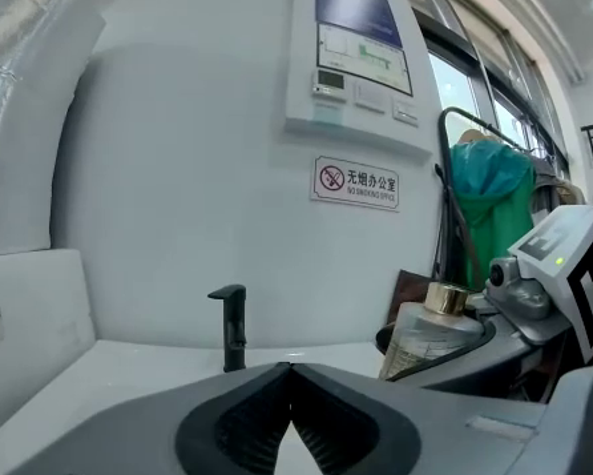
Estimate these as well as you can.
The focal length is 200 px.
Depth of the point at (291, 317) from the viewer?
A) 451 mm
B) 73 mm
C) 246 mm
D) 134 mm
A
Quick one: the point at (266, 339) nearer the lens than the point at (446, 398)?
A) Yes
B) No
B
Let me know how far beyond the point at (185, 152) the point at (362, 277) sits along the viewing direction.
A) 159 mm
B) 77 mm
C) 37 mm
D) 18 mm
B
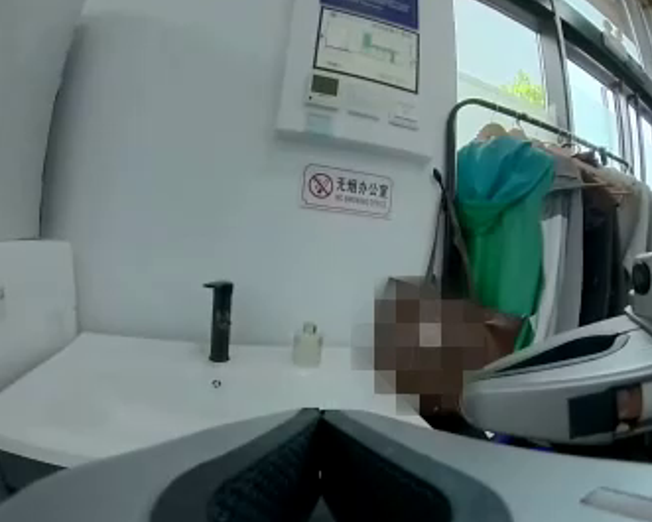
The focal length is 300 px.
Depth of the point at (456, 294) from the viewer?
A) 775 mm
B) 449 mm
A
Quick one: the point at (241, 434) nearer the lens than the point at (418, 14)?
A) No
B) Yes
B
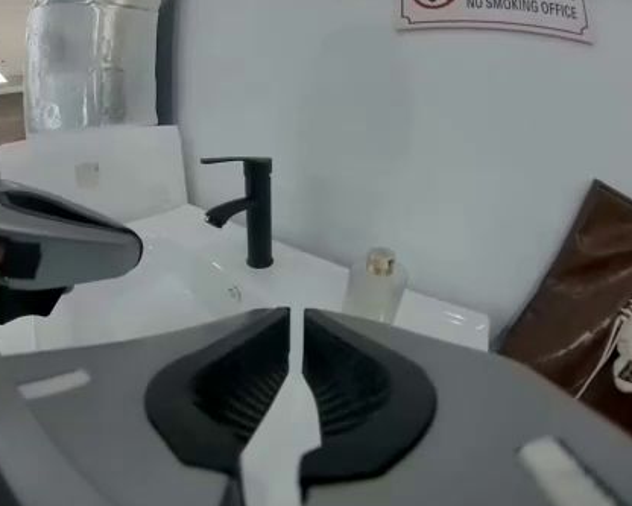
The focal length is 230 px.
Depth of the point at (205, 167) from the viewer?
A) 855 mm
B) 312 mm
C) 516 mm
C
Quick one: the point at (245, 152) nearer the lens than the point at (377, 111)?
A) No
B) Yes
A
